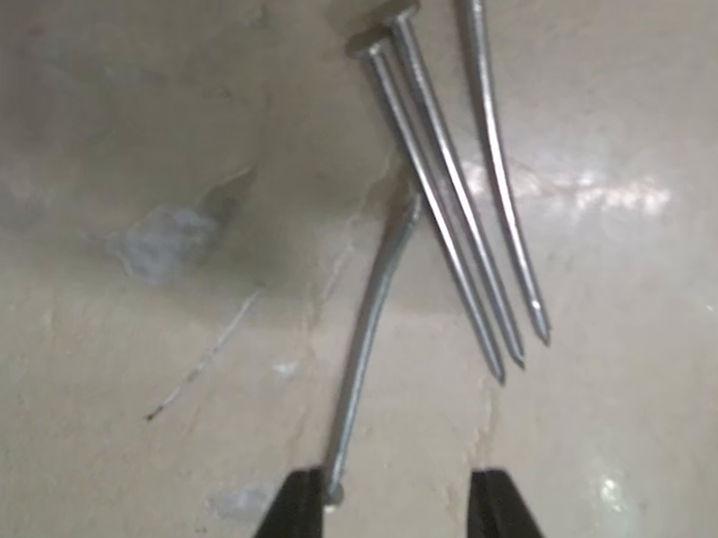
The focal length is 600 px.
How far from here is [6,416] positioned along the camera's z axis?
13.0 centimetres

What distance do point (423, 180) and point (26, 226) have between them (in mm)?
65

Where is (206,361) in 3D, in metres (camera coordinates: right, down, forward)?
(-0.028, 0.015, 0.122)

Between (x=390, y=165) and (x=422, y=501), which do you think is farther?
(x=422, y=501)

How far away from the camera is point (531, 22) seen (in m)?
0.08

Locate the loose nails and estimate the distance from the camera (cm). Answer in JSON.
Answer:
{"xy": [435, 209], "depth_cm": 10.2}

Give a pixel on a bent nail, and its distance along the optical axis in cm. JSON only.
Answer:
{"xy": [367, 316], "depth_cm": 11.6}

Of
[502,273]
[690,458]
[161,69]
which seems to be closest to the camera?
[161,69]

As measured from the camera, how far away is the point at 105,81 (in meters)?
0.09

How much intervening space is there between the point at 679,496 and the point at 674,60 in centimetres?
10.9

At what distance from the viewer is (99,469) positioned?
0.14 meters

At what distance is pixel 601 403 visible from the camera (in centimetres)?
13.2

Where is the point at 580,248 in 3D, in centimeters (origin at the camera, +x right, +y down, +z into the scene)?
(4.1, -0.4, 10.8)

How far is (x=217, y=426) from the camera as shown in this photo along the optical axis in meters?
0.13

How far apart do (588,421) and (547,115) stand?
0.07 metres

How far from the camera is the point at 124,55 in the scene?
8.7 cm

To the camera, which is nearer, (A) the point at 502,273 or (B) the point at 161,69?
(B) the point at 161,69

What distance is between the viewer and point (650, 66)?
8.8cm

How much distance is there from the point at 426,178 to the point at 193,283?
45 millimetres
